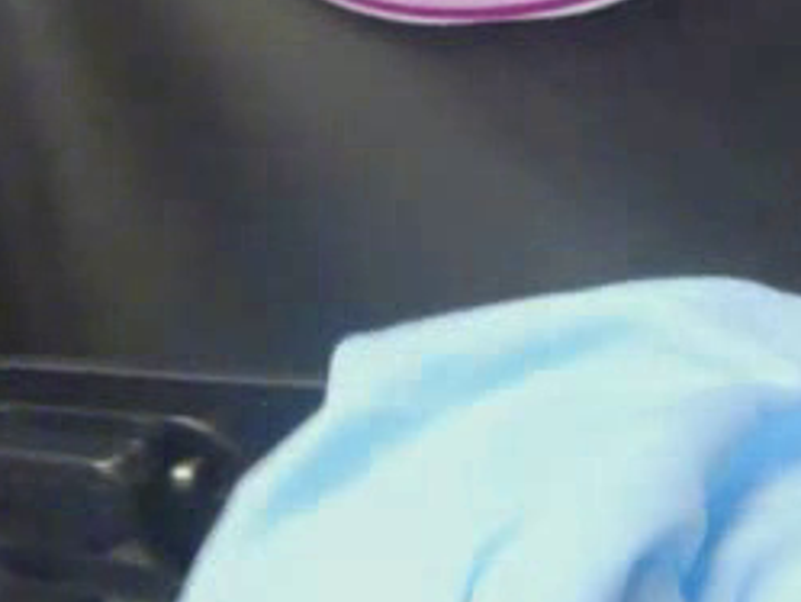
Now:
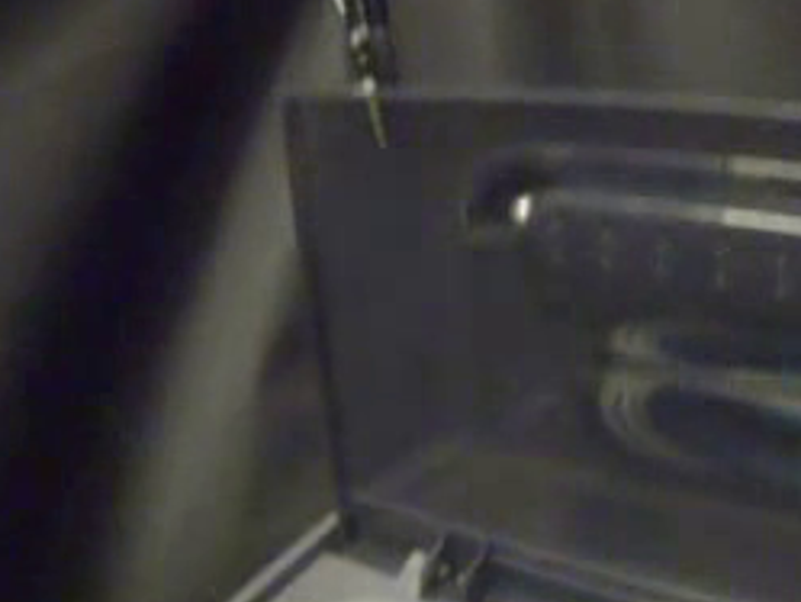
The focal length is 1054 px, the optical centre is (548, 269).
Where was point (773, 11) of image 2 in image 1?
[158, 201]
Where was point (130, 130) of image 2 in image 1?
out of view
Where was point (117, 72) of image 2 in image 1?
out of view
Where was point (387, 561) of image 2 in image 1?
out of view
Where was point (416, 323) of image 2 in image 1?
out of view
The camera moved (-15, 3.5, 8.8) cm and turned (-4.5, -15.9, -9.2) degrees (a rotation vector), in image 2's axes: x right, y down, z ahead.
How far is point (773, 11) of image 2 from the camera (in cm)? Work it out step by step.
In image 1: (158, 201)
Lens distortion: too large to triangulate
Depth ≈ 48.2 cm
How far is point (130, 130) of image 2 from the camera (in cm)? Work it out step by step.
In image 1: out of view, so can't triangulate
Depth ≈ 44.5 cm
